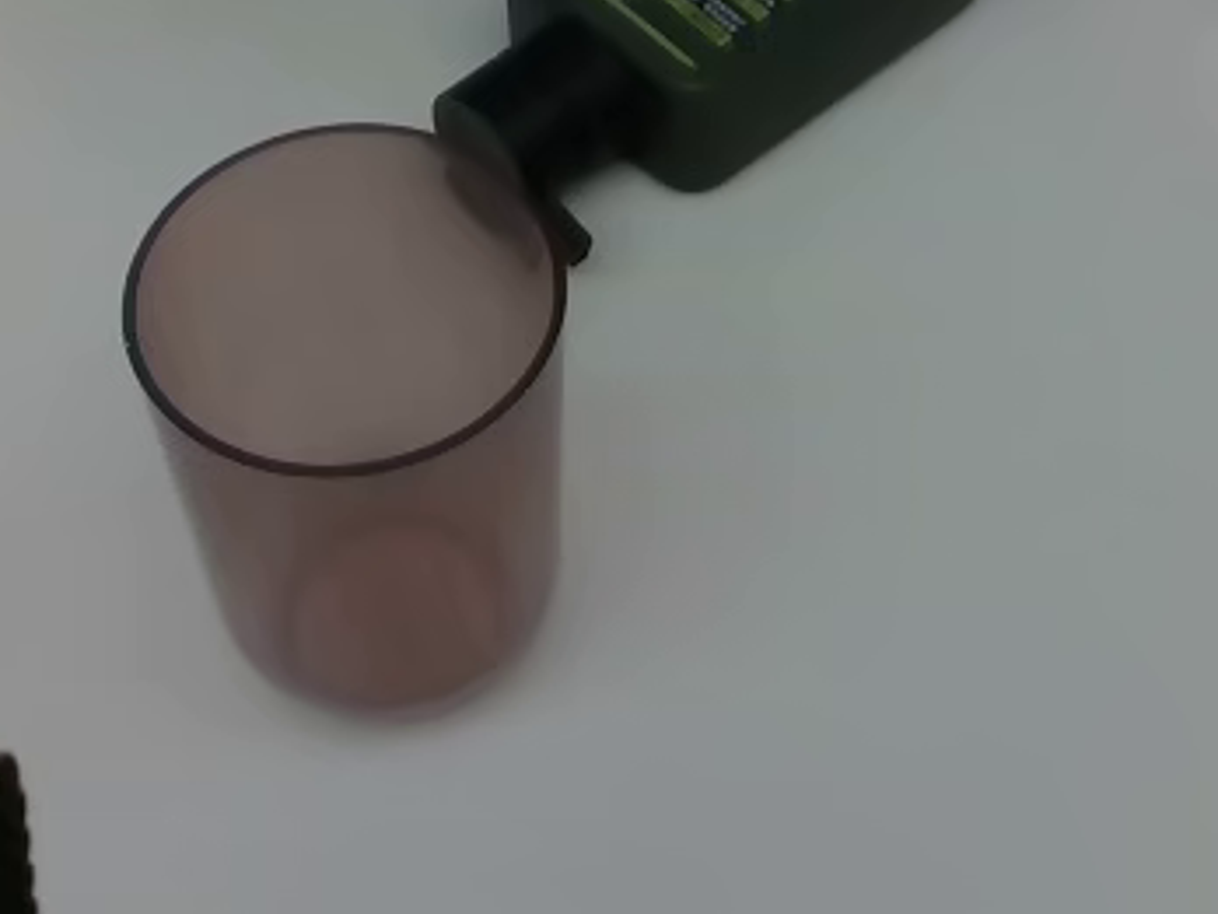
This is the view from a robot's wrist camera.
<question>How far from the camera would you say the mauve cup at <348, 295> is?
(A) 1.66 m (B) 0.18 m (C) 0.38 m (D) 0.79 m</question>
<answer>(C) 0.38 m</answer>
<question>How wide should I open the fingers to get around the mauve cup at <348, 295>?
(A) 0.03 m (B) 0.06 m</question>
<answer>(B) 0.06 m</answer>
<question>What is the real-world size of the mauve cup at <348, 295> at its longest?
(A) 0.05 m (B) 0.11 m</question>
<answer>(B) 0.11 m</answer>
